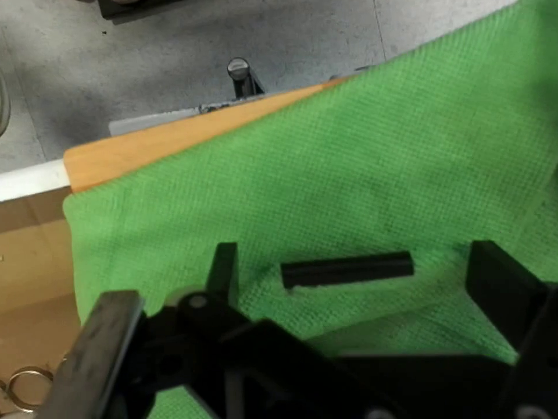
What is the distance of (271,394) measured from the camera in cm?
8.1

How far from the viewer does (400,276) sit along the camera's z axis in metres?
0.170

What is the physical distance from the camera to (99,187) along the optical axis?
181mm

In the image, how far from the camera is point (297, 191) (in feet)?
0.576

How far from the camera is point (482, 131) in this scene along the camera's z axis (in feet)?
0.550

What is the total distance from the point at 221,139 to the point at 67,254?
0.173 metres

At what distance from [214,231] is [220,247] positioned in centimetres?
3.3

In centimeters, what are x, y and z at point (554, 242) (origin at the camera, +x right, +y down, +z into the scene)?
(11.2, 1.3, 17.1)

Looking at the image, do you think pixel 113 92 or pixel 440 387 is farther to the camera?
pixel 113 92

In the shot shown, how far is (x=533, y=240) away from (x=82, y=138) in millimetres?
804

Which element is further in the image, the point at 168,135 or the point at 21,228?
the point at 21,228

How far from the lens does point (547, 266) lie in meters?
0.172

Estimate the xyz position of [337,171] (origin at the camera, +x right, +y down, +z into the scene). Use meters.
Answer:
(0.024, -0.015, 0.174)

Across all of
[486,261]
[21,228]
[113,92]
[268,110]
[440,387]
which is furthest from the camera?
[113,92]

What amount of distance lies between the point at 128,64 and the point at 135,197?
679mm

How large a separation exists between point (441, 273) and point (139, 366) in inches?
4.76

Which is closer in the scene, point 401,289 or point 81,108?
point 401,289

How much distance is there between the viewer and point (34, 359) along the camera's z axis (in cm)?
30.6

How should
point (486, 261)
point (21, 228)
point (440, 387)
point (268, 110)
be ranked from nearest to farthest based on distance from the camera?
point (440, 387), point (486, 261), point (268, 110), point (21, 228)

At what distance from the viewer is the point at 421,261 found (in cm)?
17.3

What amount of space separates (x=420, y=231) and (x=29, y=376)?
294 millimetres

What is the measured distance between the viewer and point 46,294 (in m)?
0.294

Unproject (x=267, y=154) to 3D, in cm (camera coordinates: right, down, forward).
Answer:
(-0.5, -2.2, 17.3)
